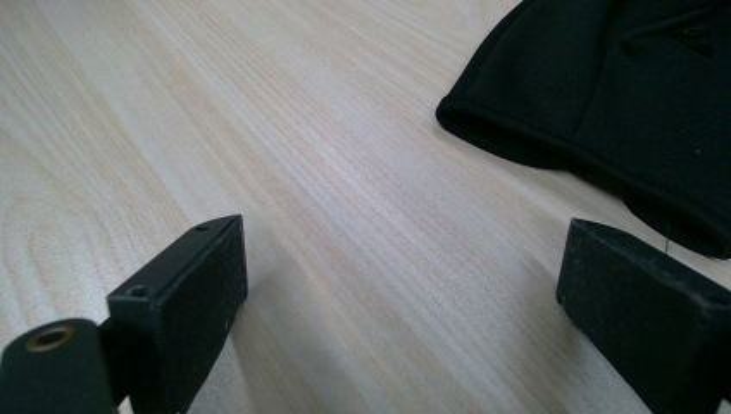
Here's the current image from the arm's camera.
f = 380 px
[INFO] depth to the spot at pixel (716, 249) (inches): 4.1
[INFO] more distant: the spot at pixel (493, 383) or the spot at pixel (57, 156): spot at pixel (57, 156)
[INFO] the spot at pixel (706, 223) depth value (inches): 3.9
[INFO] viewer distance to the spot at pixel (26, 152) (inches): 5.0
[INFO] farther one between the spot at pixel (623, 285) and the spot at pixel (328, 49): spot at pixel (328, 49)
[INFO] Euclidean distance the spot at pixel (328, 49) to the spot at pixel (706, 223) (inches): 5.3
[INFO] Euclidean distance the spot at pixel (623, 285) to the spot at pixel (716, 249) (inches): 2.5
